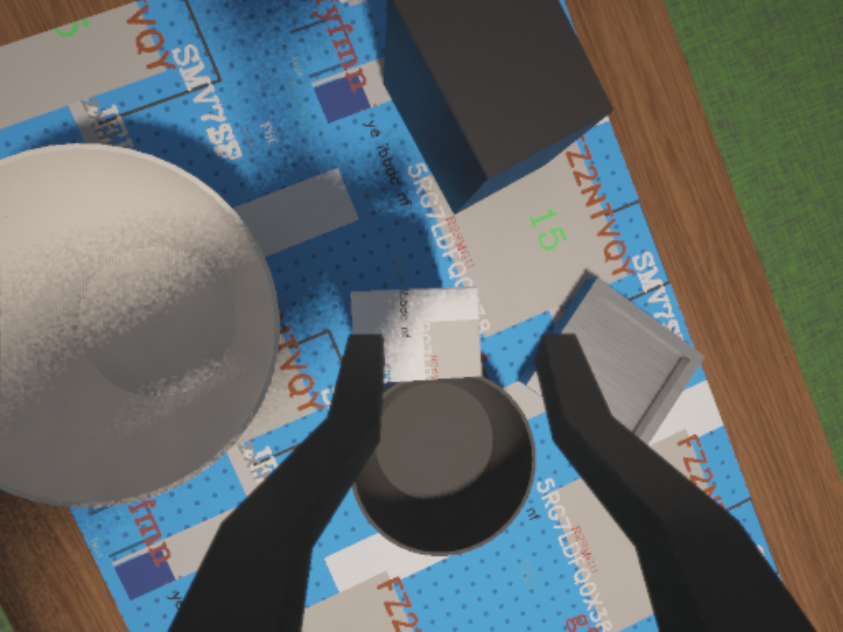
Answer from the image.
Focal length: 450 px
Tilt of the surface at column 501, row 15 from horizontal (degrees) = 0
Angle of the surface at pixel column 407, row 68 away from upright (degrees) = 0
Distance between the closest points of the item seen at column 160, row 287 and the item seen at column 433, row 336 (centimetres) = 3.6
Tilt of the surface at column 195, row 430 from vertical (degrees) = 32
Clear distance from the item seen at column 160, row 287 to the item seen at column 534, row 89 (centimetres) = 11.0
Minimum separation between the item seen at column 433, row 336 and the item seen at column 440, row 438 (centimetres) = 0.4
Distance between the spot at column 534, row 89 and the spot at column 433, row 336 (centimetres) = 12.6
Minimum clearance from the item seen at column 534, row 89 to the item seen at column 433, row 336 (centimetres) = 5.1
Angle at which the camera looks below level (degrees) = 84
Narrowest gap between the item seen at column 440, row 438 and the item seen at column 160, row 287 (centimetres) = 5.5
